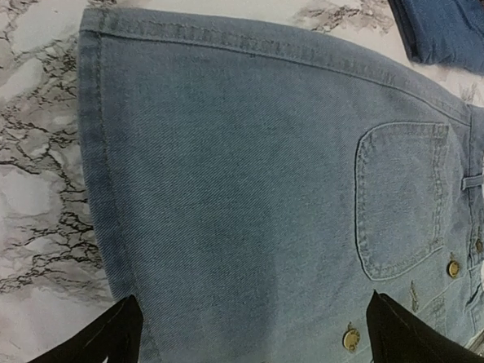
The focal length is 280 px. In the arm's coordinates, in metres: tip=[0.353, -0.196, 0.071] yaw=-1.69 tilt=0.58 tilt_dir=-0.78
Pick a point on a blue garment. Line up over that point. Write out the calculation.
Blue garment: at (441, 18)
Where the gripper would land: (215, 269)
Error right in the image ~ 0.247 m
Error up in the image ~ 0.226 m
Image right, in the arm's axes = (cos(yaw), sin(yaw)) = (cos(-1.69), sin(-1.69)) = (-0.119, -0.993)
Image up, in the arm's axes = (-sin(yaw), cos(yaw)) = (0.993, -0.119)
Move = error right * image right + error up * image up = 0.247 * (-0.119, -0.993) + 0.226 * (0.993, -0.119) = (0.195, -0.272) m
Target = tip + move = (0.353, -0.196) + (0.195, -0.272) = (0.548, -0.468) m
Length of the move = sqrt(0.195**2 + (-0.272)**2) = 0.335 m
Already lined up (within 0.02 m)? 0.335 >= 0.02, so no
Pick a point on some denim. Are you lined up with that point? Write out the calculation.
Denim: at (278, 174)
Where the gripper would land: (215, 269)
Error right in the image ~ 0.041 m
Error up in the image ~ 0.053 m
Image right, in the arm's axes = (cos(yaw), sin(yaw)) = (cos(-1.69), sin(-1.69)) = (-0.119, -0.993)
Image up, in the arm's axes = (-sin(yaw), cos(yaw)) = (0.993, -0.119)
Move = error right * image right + error up * image up = 0.041 * (-0.119, -0.993) + 0.053 * (0.993, -0.119) = (0.048, -0.047) m
Target = tip + move = (0.353, -0.196) + (0.048, -0.047) = (0.401, -0.243) m
Length of the move = sqrt(0.048**2 + (-0.047)**2) = 0.067 m
Lined up (within 0.02 m)? 0.067 >= 0.02, so no
